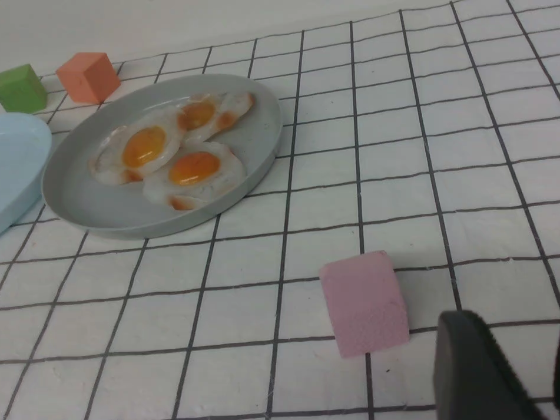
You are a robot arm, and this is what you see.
Q: width of the pink block, in cm? Just the number.
A: 3.5
